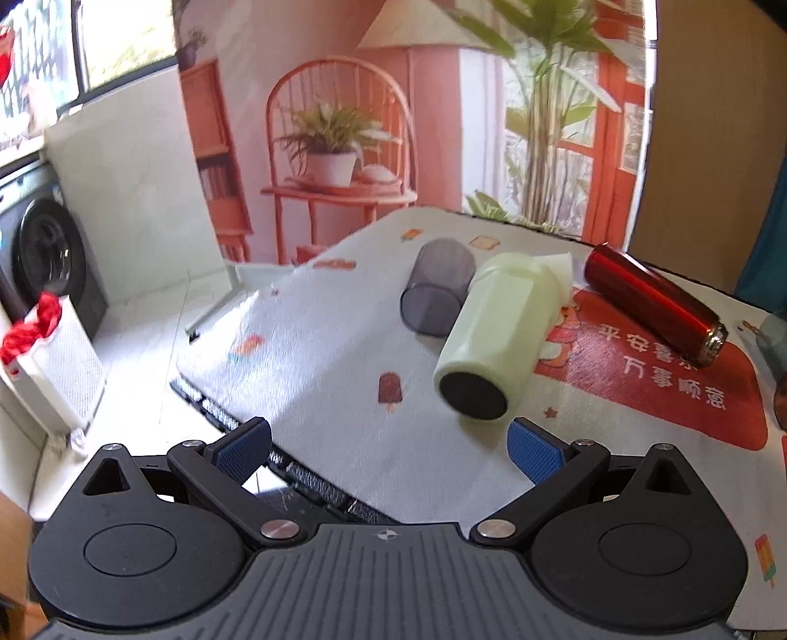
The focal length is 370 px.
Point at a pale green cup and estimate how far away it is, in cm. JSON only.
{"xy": [497, 335], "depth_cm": 27.0}
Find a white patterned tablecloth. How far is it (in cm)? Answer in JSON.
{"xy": [345, 355], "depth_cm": 37.1}
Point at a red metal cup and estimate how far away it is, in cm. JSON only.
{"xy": [654, 303], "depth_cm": 33.9}
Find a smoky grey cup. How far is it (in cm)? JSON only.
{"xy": [436, 288], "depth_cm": 34.3}
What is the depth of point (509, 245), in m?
0.538
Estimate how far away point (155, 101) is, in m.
1.050
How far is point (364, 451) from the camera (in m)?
0.284
